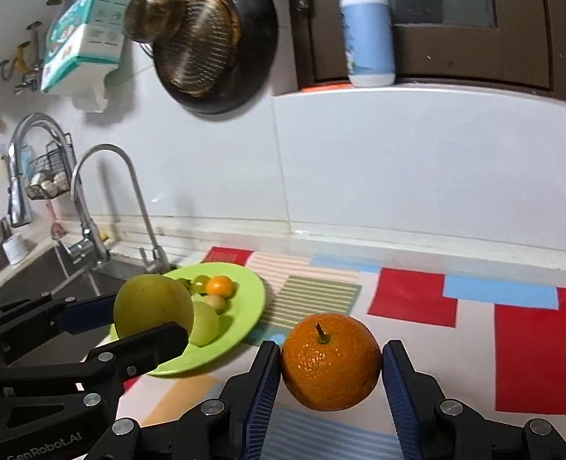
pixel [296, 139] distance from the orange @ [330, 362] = 35 centimetres
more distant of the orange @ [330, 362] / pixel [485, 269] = Pixel [485, 269]
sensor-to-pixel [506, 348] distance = 24 centimetres
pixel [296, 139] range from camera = 41 centimetres
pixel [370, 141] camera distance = 36 centimetres
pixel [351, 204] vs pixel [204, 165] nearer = Pixel [351, 204]
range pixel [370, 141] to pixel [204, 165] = 28 centimetres
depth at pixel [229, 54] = 35 centimetres
